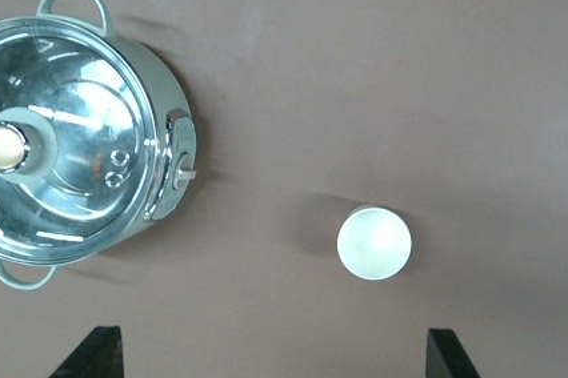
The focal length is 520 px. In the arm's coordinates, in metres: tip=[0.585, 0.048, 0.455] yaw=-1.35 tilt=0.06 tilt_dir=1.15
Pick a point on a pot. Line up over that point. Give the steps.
Pot: at (55, 132)
Spot straight below the gripper: (316, 192)
Gap right in the image ≈ -0.231 m
Gap up in the image ≈ 0.076 m
Image right, in the arm's axes = (cos(yaw), sin(yaw)) = (cos(-1.35), sin(-1.35)) = (0.219, -0.976)
Image up, in the arm's axes = (-sin(yaw), cos(yaw)) = (0.976, 0.219)
Move = gap right × image right + gap up × image up = -0.231 × (0.219, -0.976) + 0.076 × (0.976, 0.219) = (0.024, 0.242) m
Target = tip + move = (0.585, 0.048) + (0.024, 0.242) = (0.609, 0.290) m
Length of the move = √(0.024² + 0.242²) = 0.243 m
Lined up already (within 0.02 m)? 0.243 ≥ 0.02, so no
